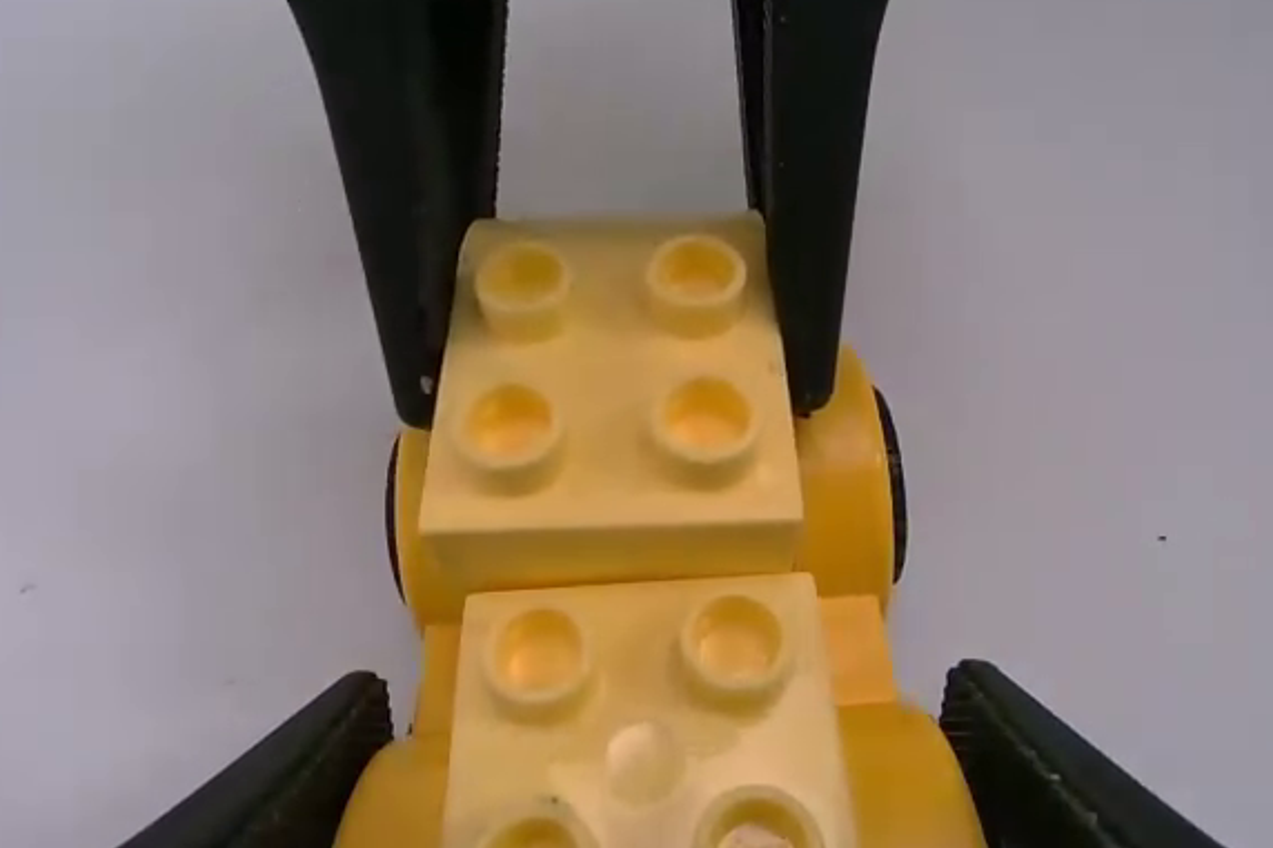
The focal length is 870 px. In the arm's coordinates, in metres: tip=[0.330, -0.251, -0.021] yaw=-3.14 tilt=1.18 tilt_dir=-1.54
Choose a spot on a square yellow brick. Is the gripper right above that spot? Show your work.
Square yellow brick: at (644, 753)
Where the gripper would land: (666, 717)
Gap right in the picture ≈ 0.000 m
Gap up in the picture ≈ -0.013 m
Picture right, in the arm's axes = (cos(yaw), sin(yaw)) = (cos(-3.14), sin(-3.14)) = (-1.000, -0.002)
Picture up, in the arm's axes = (-sin(yaw), cos(yaw)) = (0.002, -1.000)
Move = gap right × picture right + gap up × picture up = 0.000 × (-1.000, -0.002) + (-0.013) × (0.002, -1.000) = (0.000, 0.013) m
Goal = tip + move = (0.330, -0.251) + (0.000, 0.013) = (0.330, -0.238) m
Length of the move = √(0.000² + 0.013²) = 0.013 m
Lined up (within 0.02 m)? 0.013 < 0.02, so yes
